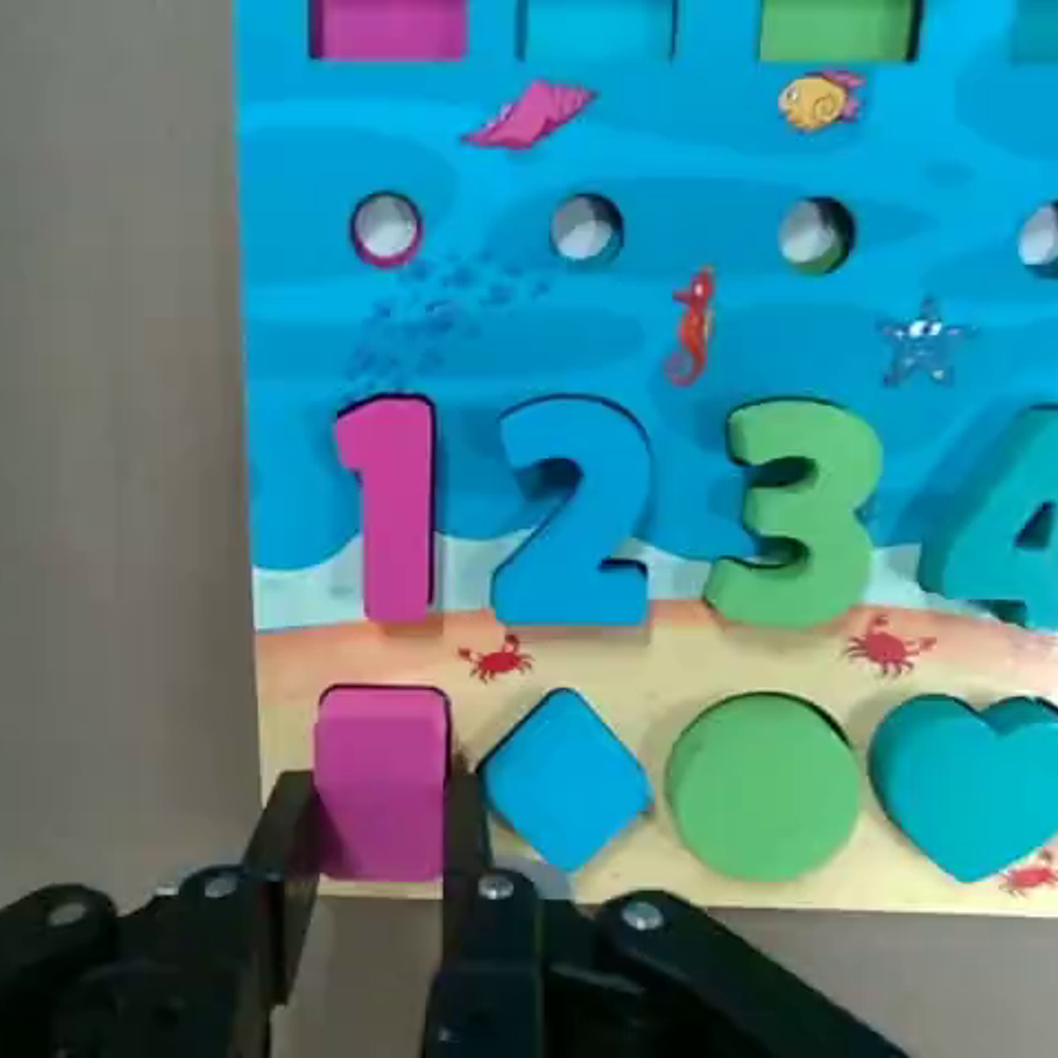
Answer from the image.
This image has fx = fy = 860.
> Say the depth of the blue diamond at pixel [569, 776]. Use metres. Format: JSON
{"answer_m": 0.155}
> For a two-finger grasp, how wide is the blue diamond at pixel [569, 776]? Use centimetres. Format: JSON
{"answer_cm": 2.6}
